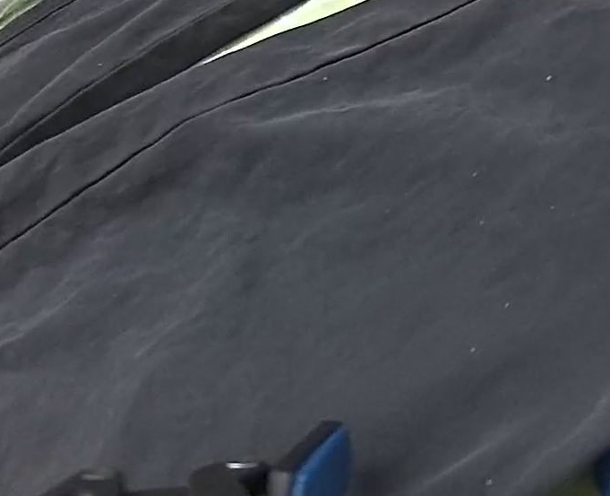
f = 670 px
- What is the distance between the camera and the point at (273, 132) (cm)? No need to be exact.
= 25
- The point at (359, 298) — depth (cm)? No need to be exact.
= 20
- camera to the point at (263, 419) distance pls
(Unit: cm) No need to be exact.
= 18
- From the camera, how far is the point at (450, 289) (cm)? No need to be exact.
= 19
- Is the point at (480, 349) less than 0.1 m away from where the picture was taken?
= Nope.
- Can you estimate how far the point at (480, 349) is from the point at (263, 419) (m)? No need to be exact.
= 0.06
